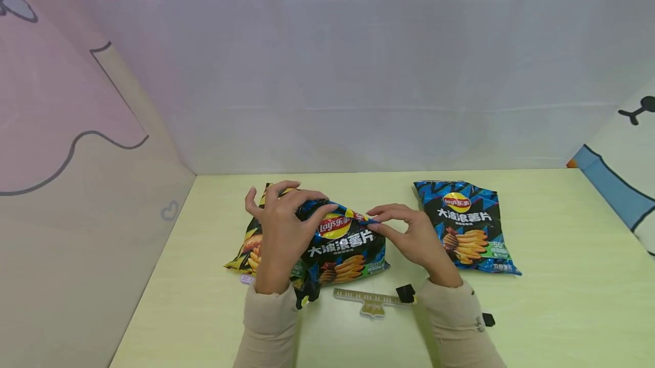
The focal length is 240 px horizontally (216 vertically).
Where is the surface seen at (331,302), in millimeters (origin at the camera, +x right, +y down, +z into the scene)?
(5, 242, 449)

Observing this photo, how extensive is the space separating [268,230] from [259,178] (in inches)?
13.75

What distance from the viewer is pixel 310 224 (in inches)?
13.29

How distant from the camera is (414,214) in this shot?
37.3 centimetres

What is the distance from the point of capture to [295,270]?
458 mm

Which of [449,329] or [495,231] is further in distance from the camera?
[495,231]

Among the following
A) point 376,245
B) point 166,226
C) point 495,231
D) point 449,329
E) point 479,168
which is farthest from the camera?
point 479,168

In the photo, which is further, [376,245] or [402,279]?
[402,279]

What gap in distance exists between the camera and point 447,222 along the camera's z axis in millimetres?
497

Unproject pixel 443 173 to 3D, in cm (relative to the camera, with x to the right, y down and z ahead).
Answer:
(28.9, -3.0, 61.6)

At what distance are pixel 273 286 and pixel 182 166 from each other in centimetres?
45.0

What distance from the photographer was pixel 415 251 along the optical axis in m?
0.358

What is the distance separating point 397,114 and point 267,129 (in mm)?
311

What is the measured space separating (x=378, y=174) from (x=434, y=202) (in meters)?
0.161

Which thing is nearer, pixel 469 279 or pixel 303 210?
pixel 303 210

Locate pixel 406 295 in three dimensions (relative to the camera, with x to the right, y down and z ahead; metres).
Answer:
(0.123, 0.196, 0.388)

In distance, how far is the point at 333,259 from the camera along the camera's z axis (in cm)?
41.6

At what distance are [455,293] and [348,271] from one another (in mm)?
171

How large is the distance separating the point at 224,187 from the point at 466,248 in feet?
1.867

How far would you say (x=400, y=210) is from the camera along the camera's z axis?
1.272 feet

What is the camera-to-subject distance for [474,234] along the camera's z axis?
478 millimetres

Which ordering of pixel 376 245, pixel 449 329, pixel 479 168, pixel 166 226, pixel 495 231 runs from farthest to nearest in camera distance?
1. pixel 479 168
2. pixel 166 226
3. pixel 495 231
4. pixel 376 245
5. pixel 449 329

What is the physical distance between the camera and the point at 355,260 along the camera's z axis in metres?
0.426
